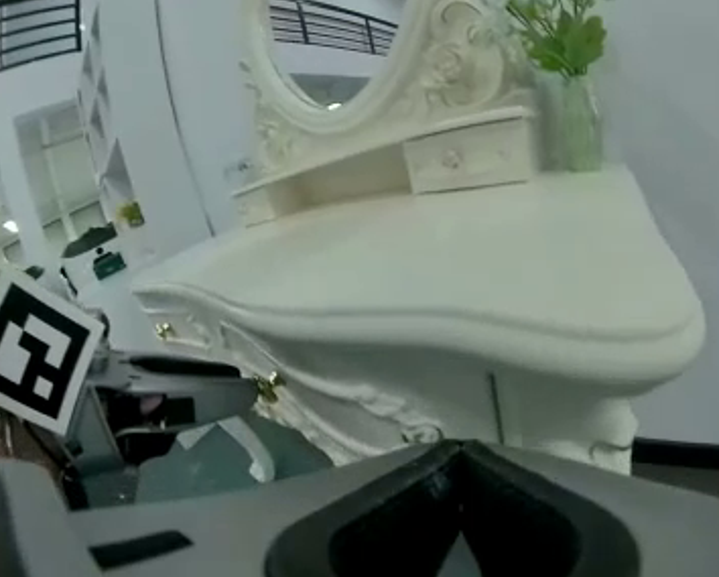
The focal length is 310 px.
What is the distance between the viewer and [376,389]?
0.173 m

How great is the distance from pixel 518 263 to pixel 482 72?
0.420 metres

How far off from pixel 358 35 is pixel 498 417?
0.714 metres

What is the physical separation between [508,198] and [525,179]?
0.091 m

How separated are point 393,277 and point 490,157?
0.270 metres

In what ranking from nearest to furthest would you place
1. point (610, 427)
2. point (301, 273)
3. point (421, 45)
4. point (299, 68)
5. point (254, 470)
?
1. point (610, 427)
2. point (301, 273)
3. point (421, 45)
4. point (299, 68)
5. point (254, 470)

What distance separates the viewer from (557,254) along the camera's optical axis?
0.120 metres

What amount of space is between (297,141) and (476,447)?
756mm

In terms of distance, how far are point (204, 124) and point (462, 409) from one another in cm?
130.5

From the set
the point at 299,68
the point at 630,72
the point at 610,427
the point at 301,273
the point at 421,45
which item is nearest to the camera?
the point at 610,427

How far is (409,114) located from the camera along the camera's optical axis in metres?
0.498

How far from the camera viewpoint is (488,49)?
14.08 inches

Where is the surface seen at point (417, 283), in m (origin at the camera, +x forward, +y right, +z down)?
(0.141, 0.027, -0.002)

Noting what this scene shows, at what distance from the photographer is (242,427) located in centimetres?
95.5

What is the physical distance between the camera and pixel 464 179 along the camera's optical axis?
14.27 inches

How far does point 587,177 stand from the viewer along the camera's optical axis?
277 millimetres

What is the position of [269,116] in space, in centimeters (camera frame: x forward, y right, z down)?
(73.4, -24.4, -42.0)

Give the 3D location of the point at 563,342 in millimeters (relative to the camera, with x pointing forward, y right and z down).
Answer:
(78, 61, 17)

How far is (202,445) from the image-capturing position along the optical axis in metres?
1.294

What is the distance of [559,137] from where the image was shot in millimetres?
337

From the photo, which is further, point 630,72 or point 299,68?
point 299,68

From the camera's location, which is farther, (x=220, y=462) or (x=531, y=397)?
(x=220, y=462)

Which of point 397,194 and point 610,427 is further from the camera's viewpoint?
point 397,194
